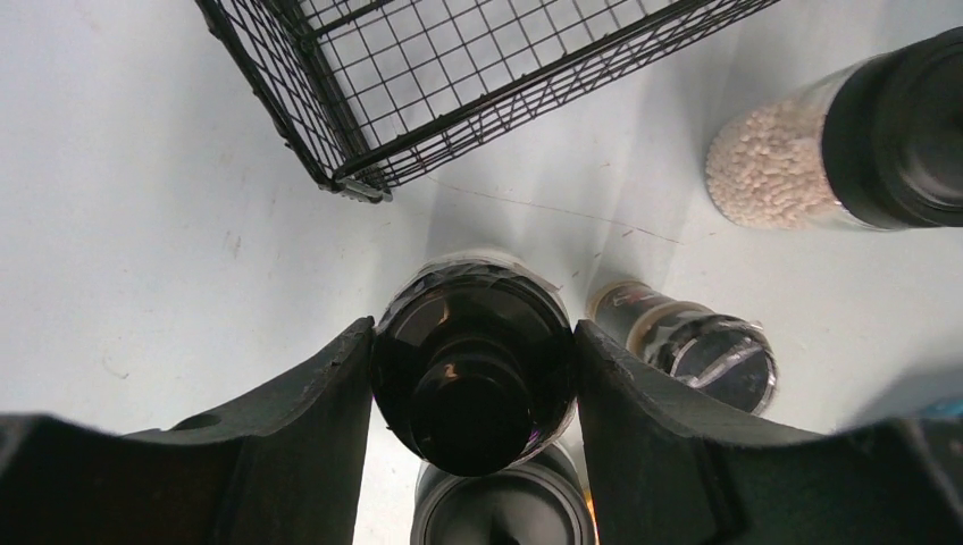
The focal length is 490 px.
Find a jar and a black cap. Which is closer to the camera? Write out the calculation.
Jar: at (472, 357), depth ≈ 10.0 cm
Black cap: at (894, 119), depth ≈ 15.0 cm
Comparison: 10.0 < 15.0
Answer: jar
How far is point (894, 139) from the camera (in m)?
0.151
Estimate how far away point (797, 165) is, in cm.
18.7
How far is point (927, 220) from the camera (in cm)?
15.7
